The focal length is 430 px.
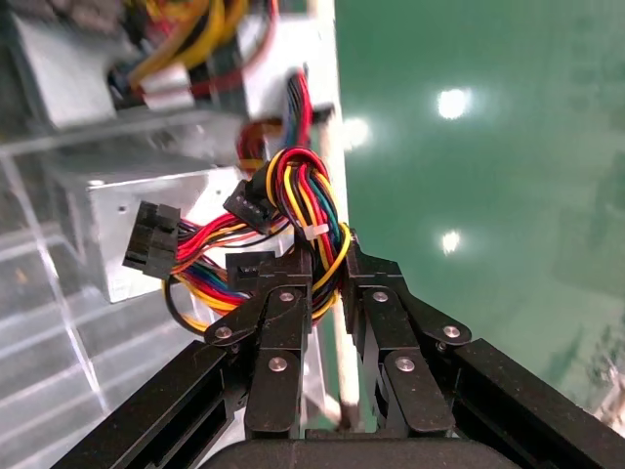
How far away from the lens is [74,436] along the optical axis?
0.41 meters

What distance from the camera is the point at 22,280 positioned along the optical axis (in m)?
0.34

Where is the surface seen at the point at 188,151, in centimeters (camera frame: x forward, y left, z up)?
(40.1, 11.8, 7.8)

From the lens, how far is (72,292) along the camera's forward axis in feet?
1.22

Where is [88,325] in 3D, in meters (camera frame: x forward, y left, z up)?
(0.388, 0.210, -0.085)

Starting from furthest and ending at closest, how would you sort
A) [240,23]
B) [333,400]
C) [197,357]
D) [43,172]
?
[333,400] → [43,172] → [240,23] → [197,357]

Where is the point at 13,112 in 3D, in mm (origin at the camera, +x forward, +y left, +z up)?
(310, 225, 91)

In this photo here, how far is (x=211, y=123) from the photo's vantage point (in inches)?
15.89

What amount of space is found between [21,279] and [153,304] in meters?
0.12

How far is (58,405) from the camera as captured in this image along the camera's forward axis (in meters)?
0.39

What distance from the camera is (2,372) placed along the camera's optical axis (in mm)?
350

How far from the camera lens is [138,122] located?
0.37 meters

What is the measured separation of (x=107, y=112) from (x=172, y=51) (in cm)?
6.2

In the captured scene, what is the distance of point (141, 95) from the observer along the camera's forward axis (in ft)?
0.80

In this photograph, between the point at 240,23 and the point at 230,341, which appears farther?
the point at 240,23

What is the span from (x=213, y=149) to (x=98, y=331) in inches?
8.14

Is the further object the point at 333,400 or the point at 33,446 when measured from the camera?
the point at 333,400

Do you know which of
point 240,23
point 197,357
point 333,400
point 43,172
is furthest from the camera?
point 333,400

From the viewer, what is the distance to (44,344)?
366 millimetres

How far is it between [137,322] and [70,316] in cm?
6.3

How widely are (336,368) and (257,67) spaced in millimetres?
445

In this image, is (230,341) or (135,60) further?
(135,60)

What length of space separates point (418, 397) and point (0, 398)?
1.354 ft
